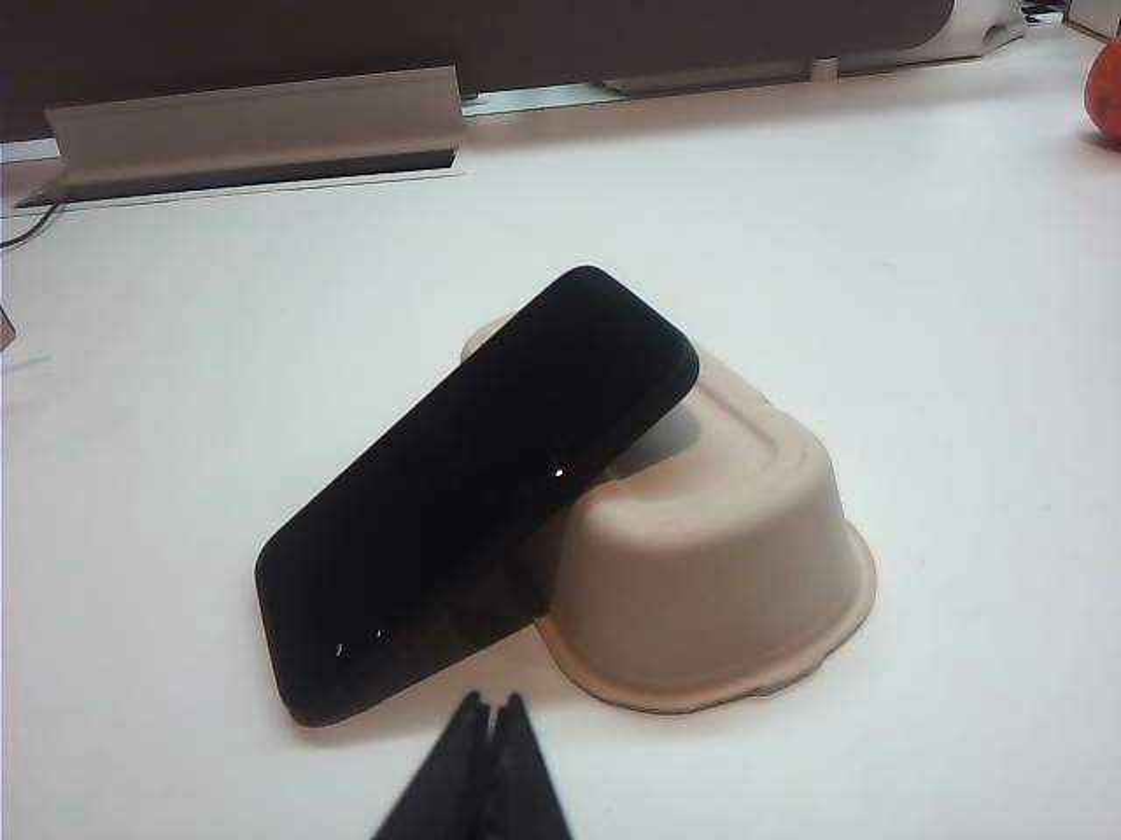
Can you estimate how wide the upturned beige pulp tray actually is? Roughly is fine. Reply in plain English. Answer: Roughly 9 cm.
Tell me the distance from the viewpoint to the upturned beige pulp tray. Roughly is fine. Reply in plain English. Answer: That's 22 cm.
What's the camera's distance to the phone? Roughly is fine. Reply in plain English. Answer: The phone sits about 25 cm away.
